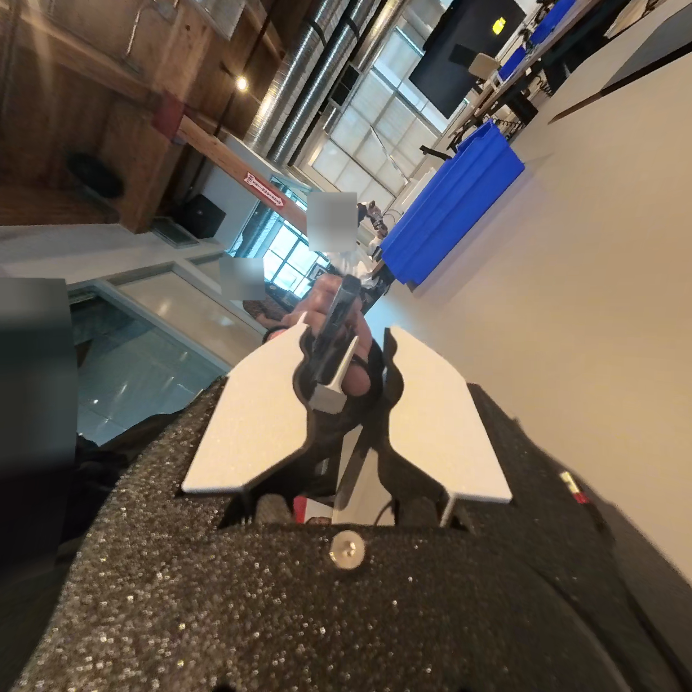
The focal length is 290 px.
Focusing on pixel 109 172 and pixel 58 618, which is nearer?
pixel 58 618

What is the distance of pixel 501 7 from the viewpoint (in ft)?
14.673

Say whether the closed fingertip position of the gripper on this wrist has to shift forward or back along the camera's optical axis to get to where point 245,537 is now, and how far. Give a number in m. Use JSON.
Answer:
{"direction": "back", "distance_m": 0.093}

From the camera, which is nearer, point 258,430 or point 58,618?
point 58,618

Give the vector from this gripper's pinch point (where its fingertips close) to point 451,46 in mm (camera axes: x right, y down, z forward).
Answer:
(1718, -4854, 4570)

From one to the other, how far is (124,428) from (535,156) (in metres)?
2.807

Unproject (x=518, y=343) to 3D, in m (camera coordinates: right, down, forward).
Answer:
(0.147, -0.002, 0.246)

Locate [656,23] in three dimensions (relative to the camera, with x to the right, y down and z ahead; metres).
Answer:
(0.454, -0.472, 0.425)

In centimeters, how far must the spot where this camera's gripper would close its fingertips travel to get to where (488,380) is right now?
16.7

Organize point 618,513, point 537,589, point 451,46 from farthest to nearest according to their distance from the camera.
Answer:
1. point 451,46
2. point 618,513
3. point 537,589

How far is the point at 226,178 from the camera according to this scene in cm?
418.1

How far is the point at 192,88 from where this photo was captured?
8.746ft

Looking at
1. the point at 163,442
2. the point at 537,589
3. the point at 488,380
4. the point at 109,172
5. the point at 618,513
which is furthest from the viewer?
the point at 109,172

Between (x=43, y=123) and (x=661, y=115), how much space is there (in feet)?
11.875

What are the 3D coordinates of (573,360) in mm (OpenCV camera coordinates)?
(151, 9, 192)

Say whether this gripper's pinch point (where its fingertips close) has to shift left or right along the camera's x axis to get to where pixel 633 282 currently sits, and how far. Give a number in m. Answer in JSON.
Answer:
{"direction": "right", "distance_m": 0.190}

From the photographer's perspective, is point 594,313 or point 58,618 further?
point 594,313

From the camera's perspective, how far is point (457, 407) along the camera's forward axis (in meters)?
0.081

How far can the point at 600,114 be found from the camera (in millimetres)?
391

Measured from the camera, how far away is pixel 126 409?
2.261 m

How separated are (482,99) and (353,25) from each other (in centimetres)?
230.3

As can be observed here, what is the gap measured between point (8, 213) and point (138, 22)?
6.348 feet

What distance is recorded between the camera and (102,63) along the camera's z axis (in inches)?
82.70

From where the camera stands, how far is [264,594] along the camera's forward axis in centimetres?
4.3

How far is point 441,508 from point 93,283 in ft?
9.901

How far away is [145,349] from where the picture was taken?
2.478 m

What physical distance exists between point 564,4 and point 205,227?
427.6 centimetres
